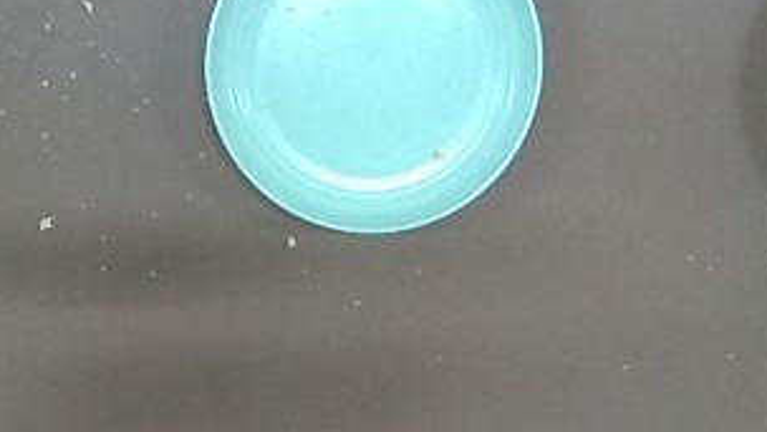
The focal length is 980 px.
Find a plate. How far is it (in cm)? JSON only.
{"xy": [377, 31], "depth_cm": 58.7}
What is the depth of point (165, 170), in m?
0.600
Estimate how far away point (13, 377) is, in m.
0.620
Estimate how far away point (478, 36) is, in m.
0.588
